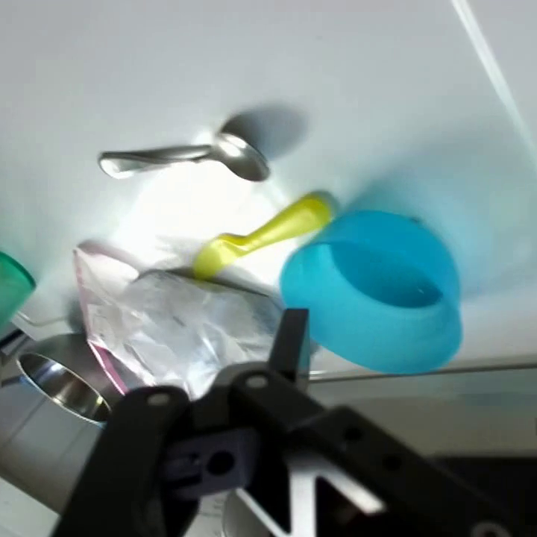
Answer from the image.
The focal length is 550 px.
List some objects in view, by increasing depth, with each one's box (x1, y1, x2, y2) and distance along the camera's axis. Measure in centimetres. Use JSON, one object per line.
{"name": "metal spoon", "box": [98, 133, 269, 182], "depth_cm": 33.4}
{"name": "yellow plastic spoon", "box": [193, 193, 334, 280], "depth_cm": 35.7}
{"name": "blue plastic cup", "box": [280, 211, 462, 374], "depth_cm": 39.7}
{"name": "clear plastic bag", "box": [75, 251, 282, 399], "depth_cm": 48.7}

